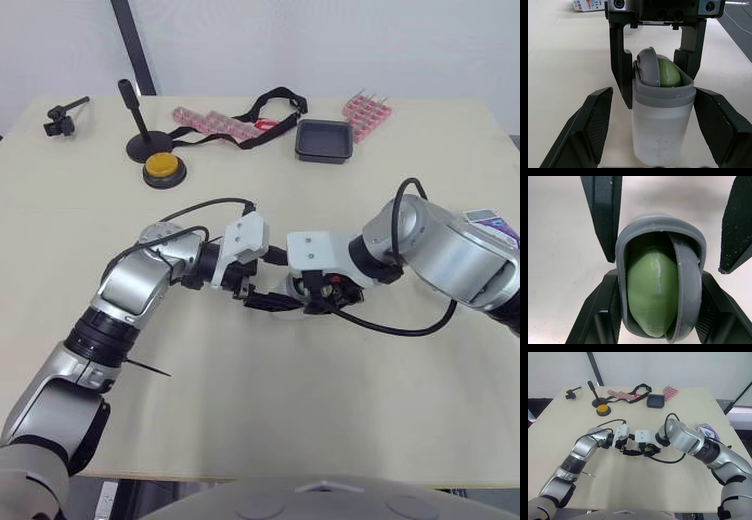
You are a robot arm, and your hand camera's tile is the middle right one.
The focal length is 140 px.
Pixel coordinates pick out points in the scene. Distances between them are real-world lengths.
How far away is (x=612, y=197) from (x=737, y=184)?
0.06 m

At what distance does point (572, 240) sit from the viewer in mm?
121

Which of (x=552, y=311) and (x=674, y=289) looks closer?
(x=674, y=289)

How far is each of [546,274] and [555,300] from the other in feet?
0.08

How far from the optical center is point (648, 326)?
61mm

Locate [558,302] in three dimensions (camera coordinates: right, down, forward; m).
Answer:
(-0.070, 0.036, 0.116)

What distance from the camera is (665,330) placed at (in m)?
0.06

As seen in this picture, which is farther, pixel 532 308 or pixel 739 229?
pixel 532 308

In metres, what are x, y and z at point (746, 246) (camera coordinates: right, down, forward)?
(0.050, -0.006, 0.064)

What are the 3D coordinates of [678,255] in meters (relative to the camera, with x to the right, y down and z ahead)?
(0.015, -0.002, 0.055)

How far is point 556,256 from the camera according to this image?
120 mm

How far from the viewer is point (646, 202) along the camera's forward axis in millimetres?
124

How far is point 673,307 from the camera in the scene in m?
0.06

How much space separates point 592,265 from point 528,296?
60 millimetres

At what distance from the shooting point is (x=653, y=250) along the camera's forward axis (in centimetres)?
5.9

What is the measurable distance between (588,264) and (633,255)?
0.232ft

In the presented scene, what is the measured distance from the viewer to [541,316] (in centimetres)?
11.5

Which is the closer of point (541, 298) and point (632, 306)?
point (632, 306)

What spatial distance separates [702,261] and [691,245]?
0.034ft

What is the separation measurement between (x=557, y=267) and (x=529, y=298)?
3.5 centimetres

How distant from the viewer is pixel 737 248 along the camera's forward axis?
0.219ft
